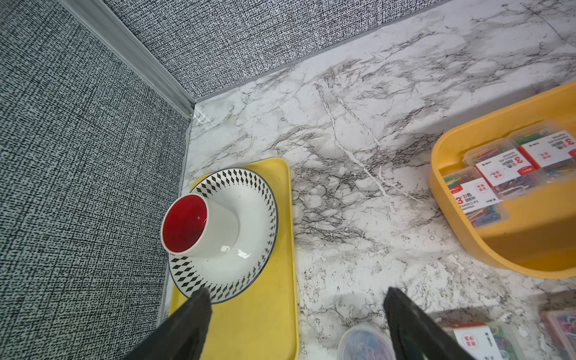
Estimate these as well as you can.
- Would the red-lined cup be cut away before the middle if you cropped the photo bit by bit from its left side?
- yes
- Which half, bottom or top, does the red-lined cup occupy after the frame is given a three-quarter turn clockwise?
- bottom
